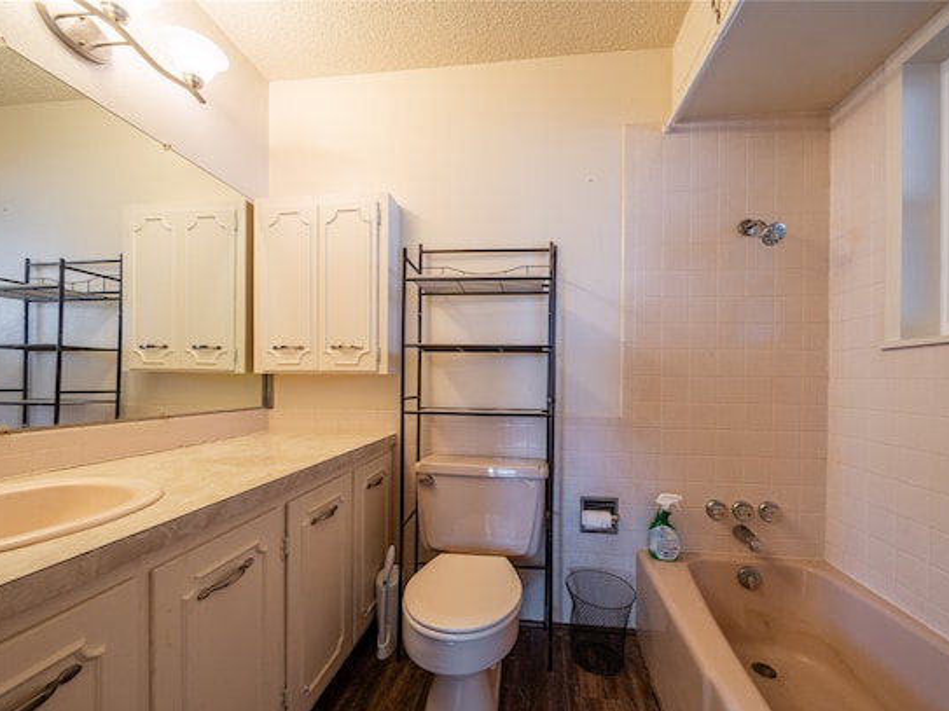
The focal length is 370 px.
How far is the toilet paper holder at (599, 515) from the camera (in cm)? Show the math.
Edge pixels: (579, 515), (619, 515)
Real size ≈ 16.7 cm
Apparent size = 619 − 579 = 40 px
Distance from the camera = focal length × real size / apparent size = 370 × 16.7 / 40 = 154.5 cm
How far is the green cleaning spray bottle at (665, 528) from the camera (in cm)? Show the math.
Edge pixels: (664, 492), (664, 561)
Real size ≈ 27.5 cm
Apparent size = 561 − 492 = 69 px
Distance from the camera = focal length × real size / apparent size = 370 × 27.5 / 69 = 147.5 cm
